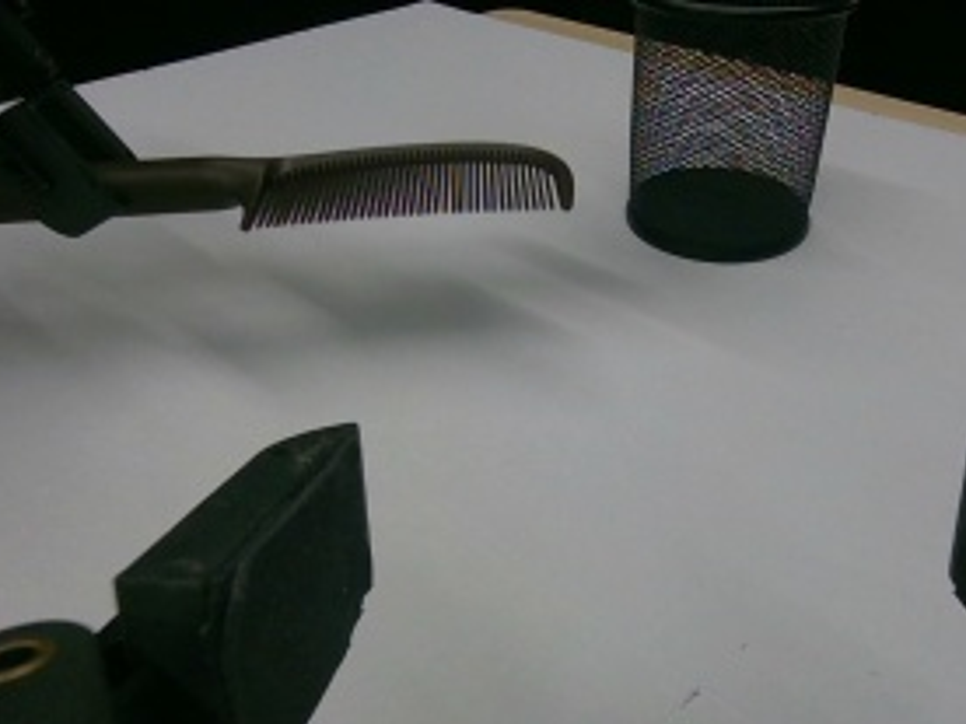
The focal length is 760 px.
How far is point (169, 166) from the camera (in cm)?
25.4
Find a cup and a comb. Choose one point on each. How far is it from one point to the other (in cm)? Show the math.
Cup: pixel (736, 61), depth ≈ 26.8 cm
Comb: pixel (386, 183), depth ≈ 25.5 cm
Difference across the image ≈ 12.9 cm
Depth difference = 26.8 − 25.5 = 1.3 cm
Distance = √(difference across the image² + depth difference²) = √(12.9² + 1.3²) = 13.0 cm
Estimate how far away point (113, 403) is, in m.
0.252
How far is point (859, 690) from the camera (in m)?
0.179
